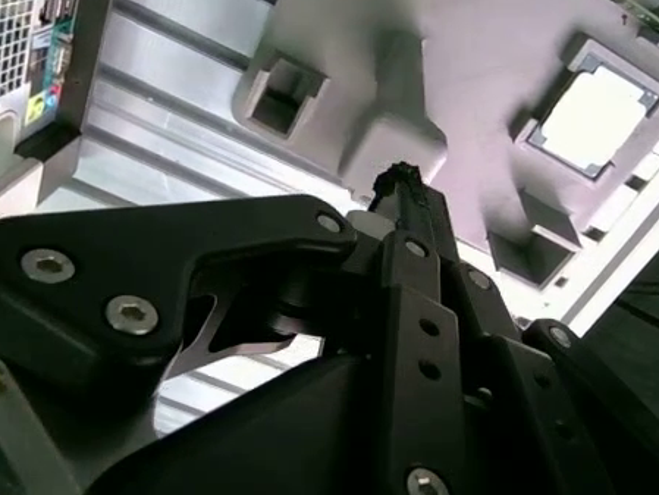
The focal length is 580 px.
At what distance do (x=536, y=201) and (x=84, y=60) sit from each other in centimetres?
26.1

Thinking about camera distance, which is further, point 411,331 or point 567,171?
point 567,171

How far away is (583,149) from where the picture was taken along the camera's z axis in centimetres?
30.4

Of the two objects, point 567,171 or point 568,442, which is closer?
point 568,442

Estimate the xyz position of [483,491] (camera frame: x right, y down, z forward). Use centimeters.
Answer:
(2.1, 3.3, 7.8)

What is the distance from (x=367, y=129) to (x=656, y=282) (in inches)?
47.97

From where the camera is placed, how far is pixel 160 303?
8.1 cm

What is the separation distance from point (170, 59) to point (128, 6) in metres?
0.033

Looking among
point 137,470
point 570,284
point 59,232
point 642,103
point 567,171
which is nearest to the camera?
point 137,470

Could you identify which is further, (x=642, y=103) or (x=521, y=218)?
(x=521, y=218)

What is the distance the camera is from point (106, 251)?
0.280 ft

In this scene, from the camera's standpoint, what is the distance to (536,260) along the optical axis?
0.339 metres

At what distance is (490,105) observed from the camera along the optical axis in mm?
313

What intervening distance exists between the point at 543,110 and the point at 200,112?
0.194 meters

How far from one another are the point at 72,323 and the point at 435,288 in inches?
2.56

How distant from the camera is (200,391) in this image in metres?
0.460

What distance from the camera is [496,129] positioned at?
0.320 meters

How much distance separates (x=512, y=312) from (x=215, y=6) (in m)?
0.265

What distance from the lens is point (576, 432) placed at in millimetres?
84

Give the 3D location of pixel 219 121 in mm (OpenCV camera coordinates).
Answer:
(-64, -74, 343)

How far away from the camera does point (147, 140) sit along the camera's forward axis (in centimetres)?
35.5

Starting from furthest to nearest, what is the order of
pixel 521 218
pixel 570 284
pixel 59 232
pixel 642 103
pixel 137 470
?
pixel 570 284
pixel 521 218
pixel 642 103
pixel 59 232
pixel 137 470

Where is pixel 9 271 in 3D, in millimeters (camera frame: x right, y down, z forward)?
(-40, 3, 75)
